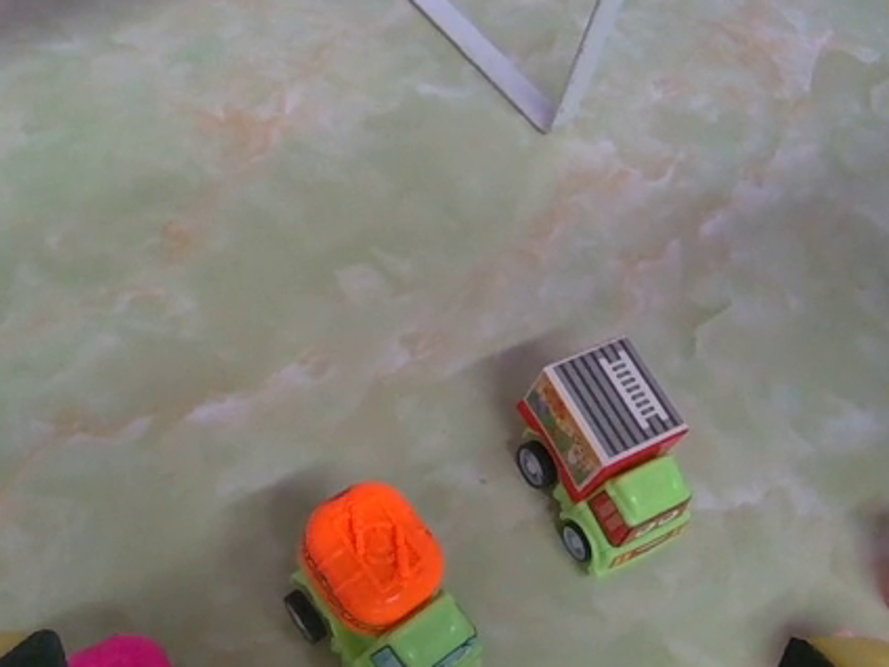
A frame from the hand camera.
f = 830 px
To reach the orange-topped truck at (384,603), which way would the white shelf leg at (598,36) need to slide across the image, right or left?
Answer:
Left.
left or right: which way does the orange-topped truck at (384,603) go to reach the grey-topped truck at (609,441)?
Answer:
Right.
To get the grey-topped truck at (609,441) onto the white shelf leg at (598,36), is the required image direction down or up?
Answer:
Up.
If someone dragged the orange-topped truck at (384,603) to the white shelf leg at (598,36), would that drag bring the object closer to the camera or farther from it?
Answer:
Farther.
In the wrist camera image, which vertical direction is the orange-topped truck at (384,603) from the grey-topped truck at (609,441)? Reply with down or up.
Answer:
Down.
